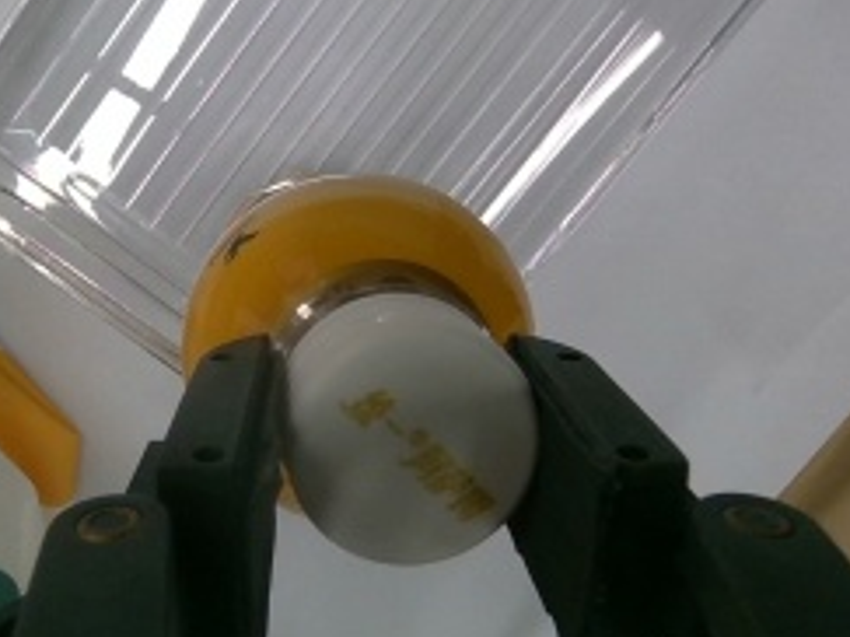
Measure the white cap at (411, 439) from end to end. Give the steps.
Real span: about 3.2 cm
Opposite edges: (411, 295), (411, 561)
Span in the image = 561 - 295 = 266 px
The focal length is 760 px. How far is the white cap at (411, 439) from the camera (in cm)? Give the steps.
Distance from the camera = focal length * real span / span in the image = 760 * 3.2 / 266 = 9.1 cm
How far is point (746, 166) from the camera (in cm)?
25.4
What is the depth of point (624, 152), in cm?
25.0
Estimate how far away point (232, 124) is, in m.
0.24
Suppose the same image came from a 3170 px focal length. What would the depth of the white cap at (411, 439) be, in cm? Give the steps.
Distance from the camera = focal length * real span / span in the image = 3170 * 3.2 / 266 = 38.1 cm
